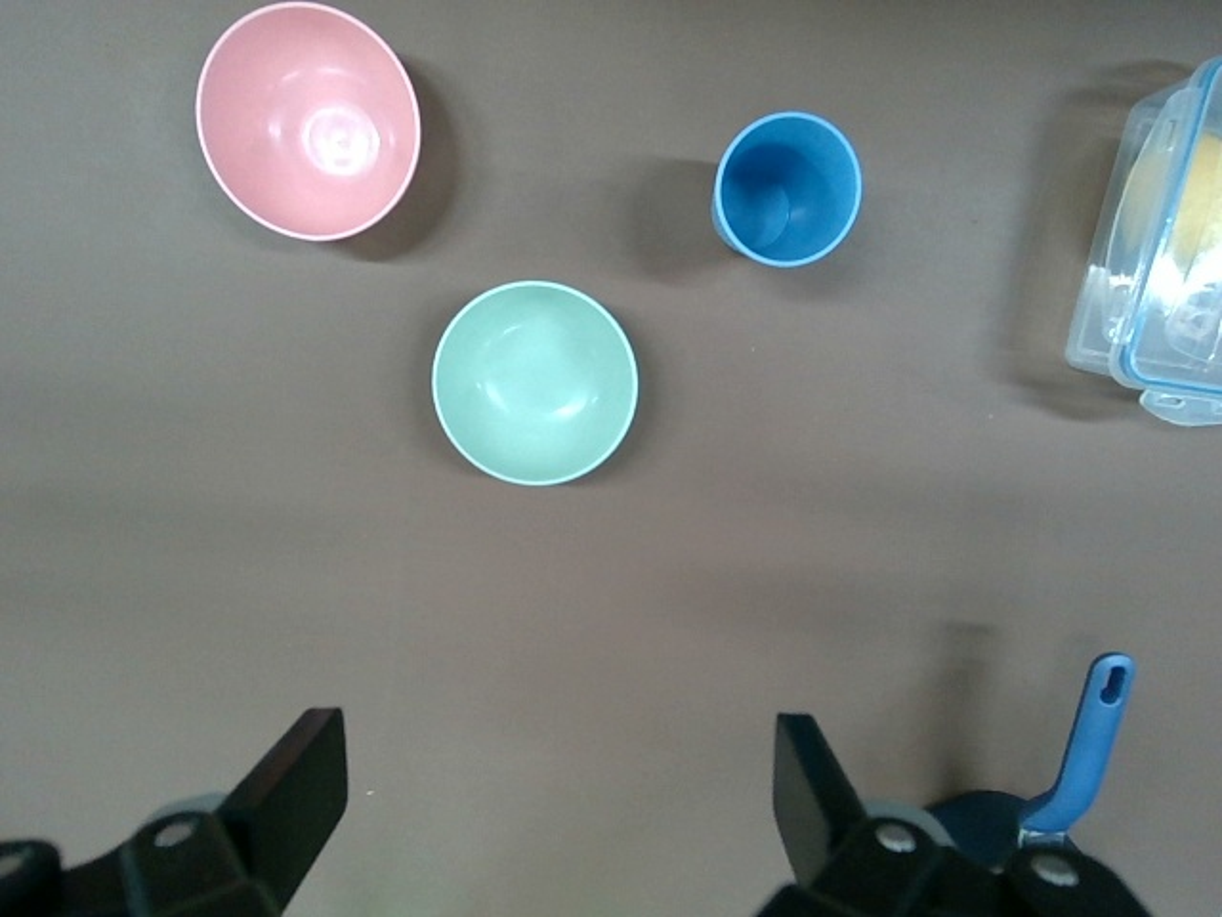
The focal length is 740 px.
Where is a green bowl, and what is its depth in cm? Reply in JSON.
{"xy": [531, 367], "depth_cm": 53.4}
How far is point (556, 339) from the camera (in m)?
0.52
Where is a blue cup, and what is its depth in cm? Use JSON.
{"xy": [787, 190], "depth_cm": 50.9}
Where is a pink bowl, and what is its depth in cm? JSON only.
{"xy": [308, 113], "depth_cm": 48.3}
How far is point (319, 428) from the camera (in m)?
0.54
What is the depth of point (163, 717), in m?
0.59
